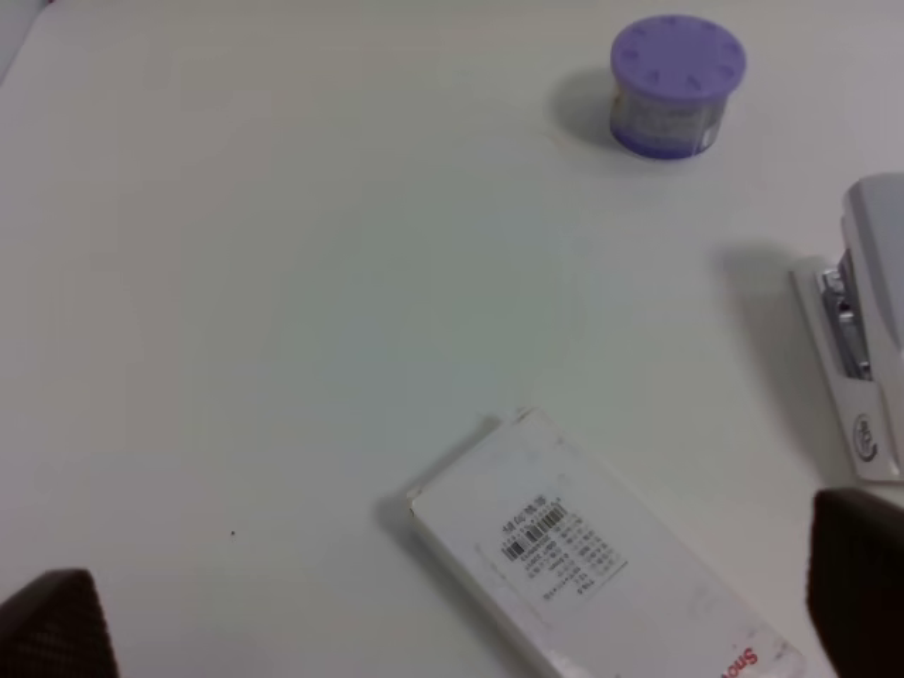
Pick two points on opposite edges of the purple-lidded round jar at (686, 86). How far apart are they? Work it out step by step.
Physical span ≈ 6.4 cm
Edges: (617, 85), (737, 88)
Span in pixels = √((737 - 617)² + (88 - 85)²) = 120 px
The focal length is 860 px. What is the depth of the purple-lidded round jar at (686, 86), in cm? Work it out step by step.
Depth = focal length · physical span / span in pixels = 860 · 6.4 / 120 = 45.9 cm
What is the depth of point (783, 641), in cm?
30.9
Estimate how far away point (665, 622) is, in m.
0.31
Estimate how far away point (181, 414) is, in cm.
40.1
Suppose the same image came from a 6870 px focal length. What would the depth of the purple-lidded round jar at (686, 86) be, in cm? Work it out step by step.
Depth = focal length · physical span / span in pixels = 6870 · 6.4 / 120 = 366.4 cm
